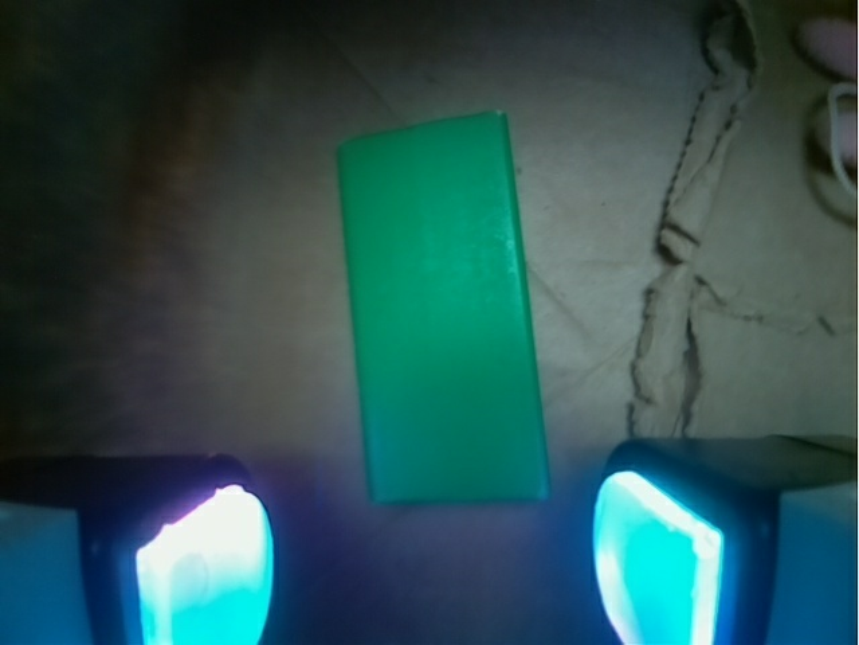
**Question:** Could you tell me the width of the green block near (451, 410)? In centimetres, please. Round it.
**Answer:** I'd estimate 4 cm.

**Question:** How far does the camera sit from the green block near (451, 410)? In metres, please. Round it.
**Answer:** The green block near (451, 410) sits about 0.10 m away.

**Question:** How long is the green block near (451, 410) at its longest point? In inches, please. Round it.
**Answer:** Roughly 3 in at its longest.

